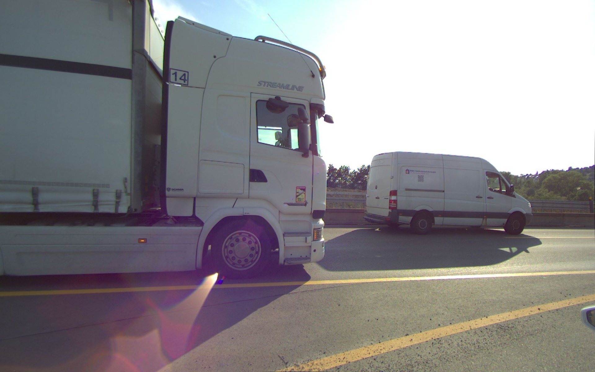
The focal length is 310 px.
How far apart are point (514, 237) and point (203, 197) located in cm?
939

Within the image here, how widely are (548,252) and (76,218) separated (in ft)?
32.1

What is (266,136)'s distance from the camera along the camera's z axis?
482 cm

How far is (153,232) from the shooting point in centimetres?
432

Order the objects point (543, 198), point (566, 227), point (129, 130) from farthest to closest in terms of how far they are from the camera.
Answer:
1. point (543, 198)
2. point (566, 227)
3. point (129, 130)

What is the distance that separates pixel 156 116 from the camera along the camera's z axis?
4.35 m

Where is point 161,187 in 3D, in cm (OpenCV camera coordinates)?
(-199, -2, 439)

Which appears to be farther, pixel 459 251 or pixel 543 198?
pixel 543 198

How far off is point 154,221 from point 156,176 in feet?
2.28

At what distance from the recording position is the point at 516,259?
250 inches

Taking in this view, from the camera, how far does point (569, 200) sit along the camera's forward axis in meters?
26.1

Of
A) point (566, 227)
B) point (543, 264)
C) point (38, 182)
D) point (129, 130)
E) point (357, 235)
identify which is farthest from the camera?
point (566, 227)

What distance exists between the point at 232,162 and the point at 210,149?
353 millimetres

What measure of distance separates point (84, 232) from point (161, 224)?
96 centimetres

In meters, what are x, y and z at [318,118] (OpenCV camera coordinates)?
(0.30, -1.09, 5.00)

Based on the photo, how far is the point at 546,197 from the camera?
2570cm

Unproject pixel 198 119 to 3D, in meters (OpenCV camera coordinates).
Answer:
(-1.50, -0.98, 4.50)

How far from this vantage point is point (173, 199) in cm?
453

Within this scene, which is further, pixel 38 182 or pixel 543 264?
pixel 543 264

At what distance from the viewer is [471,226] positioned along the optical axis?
1168cm

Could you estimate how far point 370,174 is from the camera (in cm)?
984

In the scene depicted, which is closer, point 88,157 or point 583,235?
point 88,157

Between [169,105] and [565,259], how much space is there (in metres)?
8.38
